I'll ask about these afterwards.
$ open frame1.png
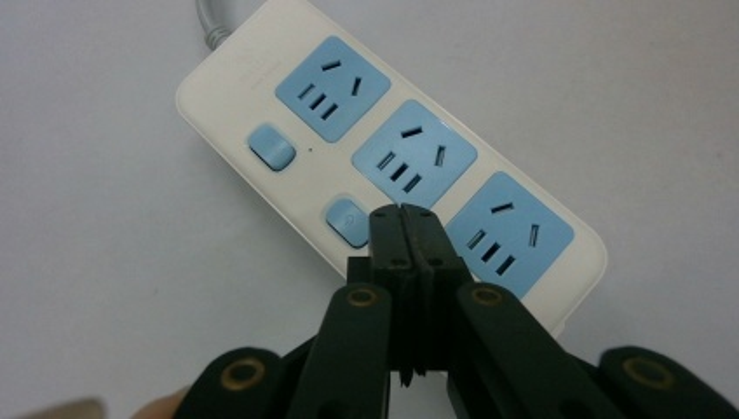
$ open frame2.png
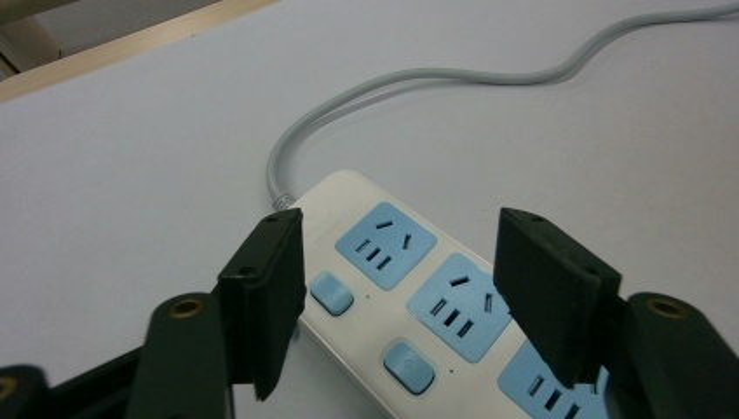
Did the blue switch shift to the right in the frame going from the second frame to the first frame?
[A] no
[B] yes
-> A
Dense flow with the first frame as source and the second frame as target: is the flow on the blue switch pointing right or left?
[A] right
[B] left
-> A
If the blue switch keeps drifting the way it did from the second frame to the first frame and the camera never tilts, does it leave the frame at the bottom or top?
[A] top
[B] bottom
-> A
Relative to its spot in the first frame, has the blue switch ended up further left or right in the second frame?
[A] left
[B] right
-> B
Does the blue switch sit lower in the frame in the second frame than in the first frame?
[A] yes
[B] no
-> A
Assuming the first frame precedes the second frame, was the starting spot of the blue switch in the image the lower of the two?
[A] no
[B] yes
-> A
